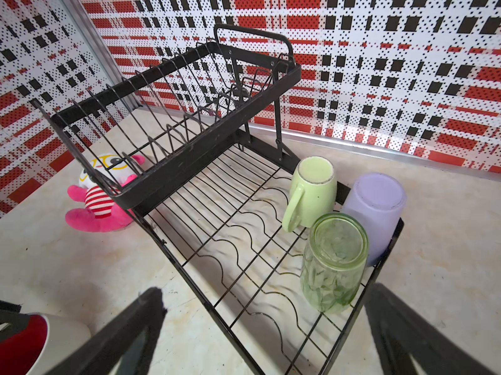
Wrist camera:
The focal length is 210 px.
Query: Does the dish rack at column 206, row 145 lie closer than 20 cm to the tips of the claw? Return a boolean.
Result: true
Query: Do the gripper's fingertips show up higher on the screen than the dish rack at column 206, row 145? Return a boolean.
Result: false
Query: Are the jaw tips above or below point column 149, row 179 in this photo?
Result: below
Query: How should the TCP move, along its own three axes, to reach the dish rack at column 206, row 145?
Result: 6.0 cm to the left, 2.5 cm up, 14.9 cm forward
